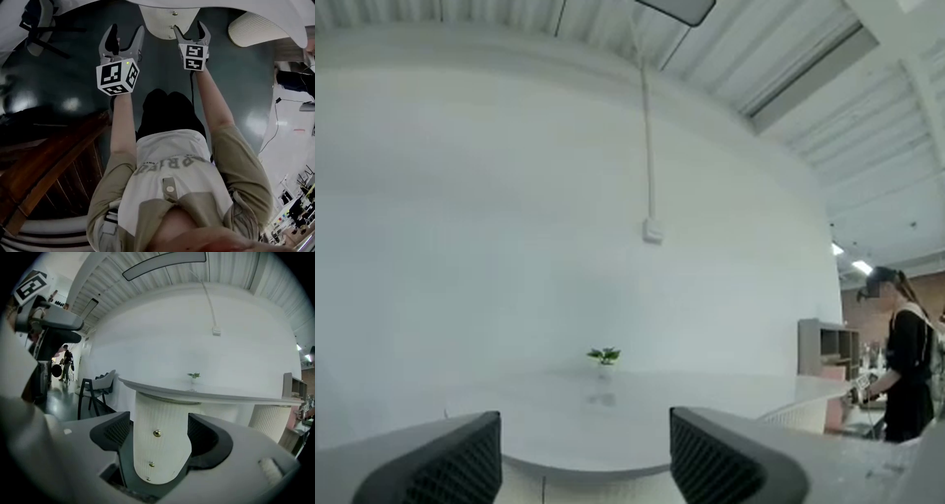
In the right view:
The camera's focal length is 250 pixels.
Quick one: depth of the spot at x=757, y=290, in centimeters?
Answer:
It's about 125.8 centimeters away.
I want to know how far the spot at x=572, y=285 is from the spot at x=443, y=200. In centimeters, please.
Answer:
My estimate is 53.6 centimeters.
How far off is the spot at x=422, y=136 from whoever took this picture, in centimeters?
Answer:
Roughly 70.1 centimeters.
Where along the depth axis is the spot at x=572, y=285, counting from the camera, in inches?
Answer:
It's roughly 31.8 inches from the lens.
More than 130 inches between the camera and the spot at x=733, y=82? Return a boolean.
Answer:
False
